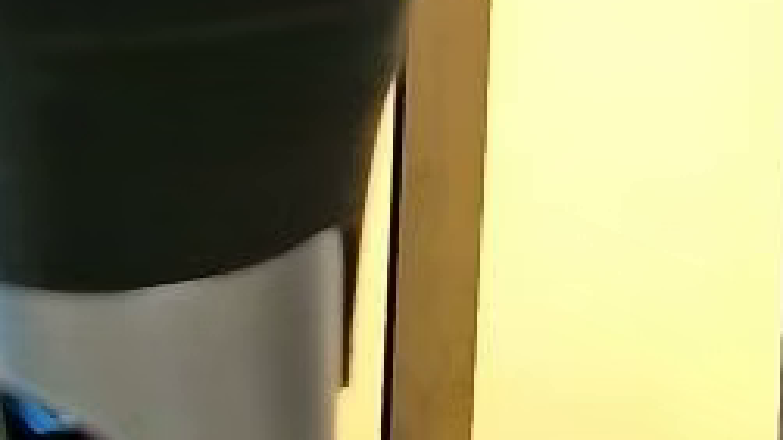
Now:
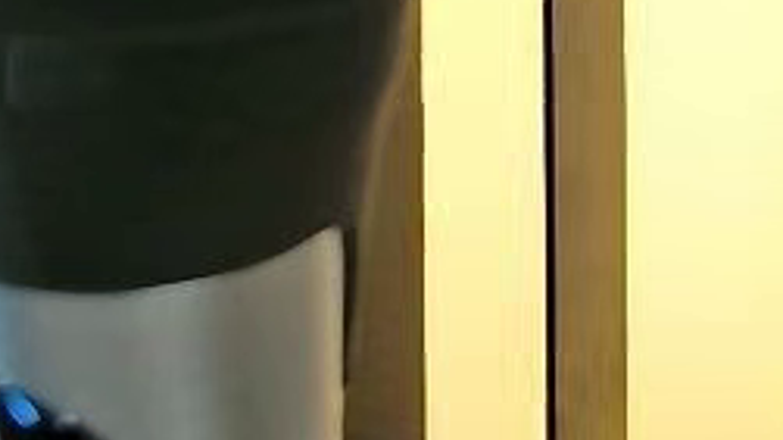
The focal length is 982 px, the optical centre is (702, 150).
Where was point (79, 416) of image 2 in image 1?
on the gripper
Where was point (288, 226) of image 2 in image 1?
on the gripper
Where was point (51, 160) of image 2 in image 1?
on the gripper
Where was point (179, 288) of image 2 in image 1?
on the gripper
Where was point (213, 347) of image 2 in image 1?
on the gripper
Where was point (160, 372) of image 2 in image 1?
on the gripper
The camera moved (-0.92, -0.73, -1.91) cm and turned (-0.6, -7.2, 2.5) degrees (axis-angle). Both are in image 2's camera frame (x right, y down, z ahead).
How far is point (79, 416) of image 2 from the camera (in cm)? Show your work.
Same point in image 1: it moves with the camera, so can't triangulate
Estimated depth ≈ 6.4 cm
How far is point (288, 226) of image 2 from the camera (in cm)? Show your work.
Same point in image 1: it moves with the camera, so can't triangulate
Estimated depth ≈ 6.3 cm
